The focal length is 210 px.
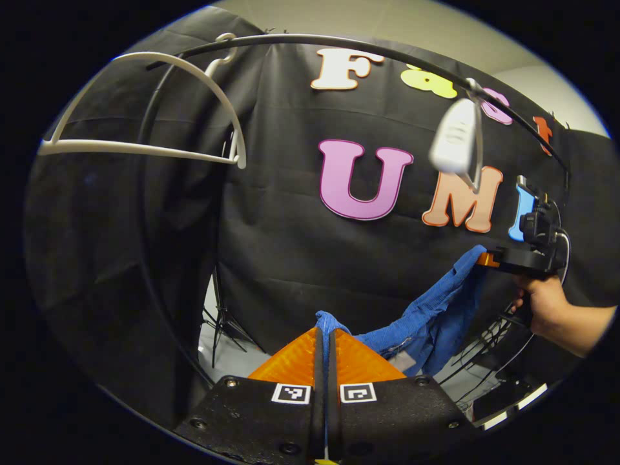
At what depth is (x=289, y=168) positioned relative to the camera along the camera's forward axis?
679mm

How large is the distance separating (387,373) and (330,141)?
0.71 metres

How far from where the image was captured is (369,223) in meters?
0.67

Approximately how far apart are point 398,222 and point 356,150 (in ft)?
1.02

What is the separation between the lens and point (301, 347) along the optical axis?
10.6 cm

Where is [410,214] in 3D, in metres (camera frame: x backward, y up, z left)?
(-0.648, 0.071, -0.344)

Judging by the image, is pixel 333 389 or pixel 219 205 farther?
pixel 219 205

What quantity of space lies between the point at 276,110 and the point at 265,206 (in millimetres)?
427

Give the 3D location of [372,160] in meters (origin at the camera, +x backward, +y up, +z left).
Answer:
(-0.637, 0.278, -0.209)

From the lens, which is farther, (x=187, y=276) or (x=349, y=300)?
(x=349, y=300)

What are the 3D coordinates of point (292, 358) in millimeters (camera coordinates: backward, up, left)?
(-94, -78, 11)

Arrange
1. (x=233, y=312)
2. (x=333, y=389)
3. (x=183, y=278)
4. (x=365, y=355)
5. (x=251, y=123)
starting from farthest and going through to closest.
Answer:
(x=233, y=312) → (x=251, y=123) → (x=183, y=278) → (x=365, y=355) → (x=333, y=389)

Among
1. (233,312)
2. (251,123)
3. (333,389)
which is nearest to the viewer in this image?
(333,389)

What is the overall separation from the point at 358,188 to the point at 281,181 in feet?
0.86

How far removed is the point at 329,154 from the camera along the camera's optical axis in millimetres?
651

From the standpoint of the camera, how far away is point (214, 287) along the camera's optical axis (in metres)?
0.81

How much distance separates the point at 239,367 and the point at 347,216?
110.2 centimetres

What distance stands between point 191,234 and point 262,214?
262 millimetres

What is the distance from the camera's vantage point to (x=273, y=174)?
2.264 ft

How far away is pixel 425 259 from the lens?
2.171ft

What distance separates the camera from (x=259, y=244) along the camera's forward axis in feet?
2.42

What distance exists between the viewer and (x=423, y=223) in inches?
25.28

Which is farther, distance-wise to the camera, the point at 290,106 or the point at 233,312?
the point at 233,312
